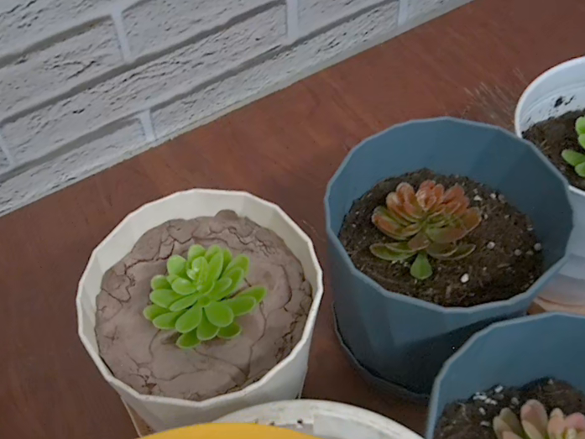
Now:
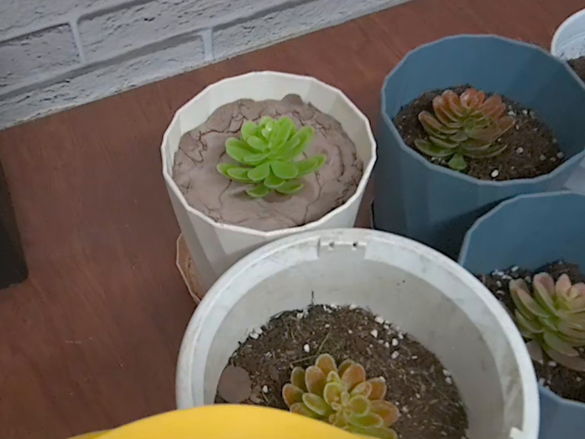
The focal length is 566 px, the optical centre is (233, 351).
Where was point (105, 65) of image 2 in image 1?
[37, 163]
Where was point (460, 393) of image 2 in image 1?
out of view
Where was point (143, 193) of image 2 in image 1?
hidden
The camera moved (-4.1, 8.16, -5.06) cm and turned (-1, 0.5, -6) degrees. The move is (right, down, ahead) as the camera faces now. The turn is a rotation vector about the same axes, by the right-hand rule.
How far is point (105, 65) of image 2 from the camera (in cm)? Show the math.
Same point in image 1: (37, 163)
Lens distortion: small, but non-square pixels can throw off triangulation
Depth ≈ 59.1 cm
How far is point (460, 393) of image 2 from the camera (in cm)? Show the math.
Same point in image 1: out of view, so can't triangulate
Depth ≈ 31.4 cm
